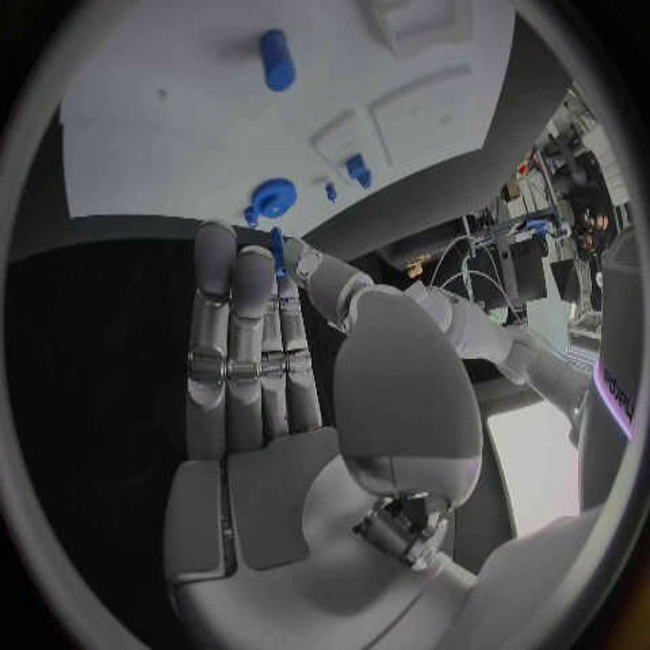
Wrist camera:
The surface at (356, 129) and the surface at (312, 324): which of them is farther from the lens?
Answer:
surface at (312, 324)
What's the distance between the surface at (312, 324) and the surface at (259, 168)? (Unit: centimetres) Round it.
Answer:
100
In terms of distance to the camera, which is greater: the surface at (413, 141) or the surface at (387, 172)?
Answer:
surface at (387, 172)
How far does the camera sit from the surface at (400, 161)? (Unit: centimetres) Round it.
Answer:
20
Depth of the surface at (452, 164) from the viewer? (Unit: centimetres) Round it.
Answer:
22
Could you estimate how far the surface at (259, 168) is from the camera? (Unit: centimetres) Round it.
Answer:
16
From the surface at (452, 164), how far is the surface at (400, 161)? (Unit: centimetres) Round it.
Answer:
12
